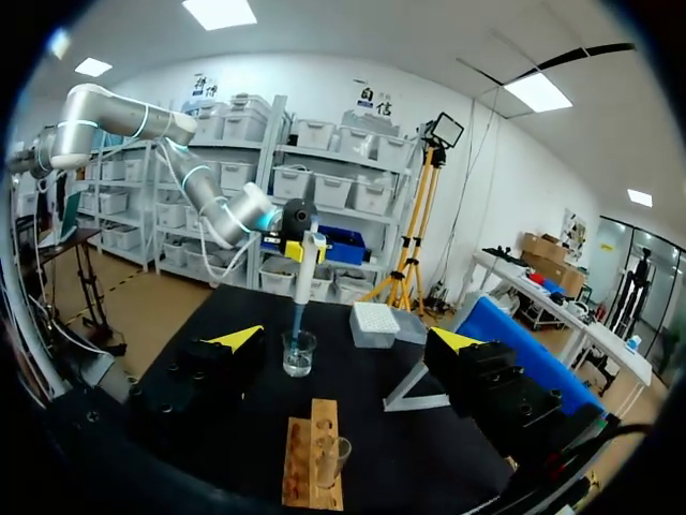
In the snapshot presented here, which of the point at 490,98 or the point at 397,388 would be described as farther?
the point at 490,98

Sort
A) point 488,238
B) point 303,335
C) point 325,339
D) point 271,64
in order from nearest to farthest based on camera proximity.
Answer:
1. point 303,335
2. point 325,339
3. point 271,64
4. point 488,238

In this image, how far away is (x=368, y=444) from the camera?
0.881ft

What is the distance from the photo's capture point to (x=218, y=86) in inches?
68.81

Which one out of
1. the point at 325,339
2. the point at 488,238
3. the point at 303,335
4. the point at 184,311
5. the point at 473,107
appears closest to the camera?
the point at 303,335

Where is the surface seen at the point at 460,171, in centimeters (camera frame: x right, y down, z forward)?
(128.6, -90.4, 224.0)

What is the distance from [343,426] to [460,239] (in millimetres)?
2618

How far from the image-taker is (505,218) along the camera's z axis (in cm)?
246.9

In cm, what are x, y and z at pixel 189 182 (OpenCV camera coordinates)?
(-42.9, -18.3, 48.3)

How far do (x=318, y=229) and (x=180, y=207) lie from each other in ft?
4.631

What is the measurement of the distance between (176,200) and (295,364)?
258.4cm

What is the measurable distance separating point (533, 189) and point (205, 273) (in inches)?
166.01

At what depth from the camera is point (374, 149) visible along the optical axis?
1713mm

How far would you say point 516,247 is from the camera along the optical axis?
260.4 cm

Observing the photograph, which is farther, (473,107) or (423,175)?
(473,107)

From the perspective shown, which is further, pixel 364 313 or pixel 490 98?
pixel 490 98

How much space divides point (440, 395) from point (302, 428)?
28.4 cm

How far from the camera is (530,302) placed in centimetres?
228.1

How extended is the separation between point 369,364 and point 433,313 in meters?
2.180

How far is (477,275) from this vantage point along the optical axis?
2628 millimetres

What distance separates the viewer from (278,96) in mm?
1435

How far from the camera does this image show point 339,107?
1.978m

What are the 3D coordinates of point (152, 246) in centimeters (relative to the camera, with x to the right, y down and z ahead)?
(-221.9, -4.8, 186.4)
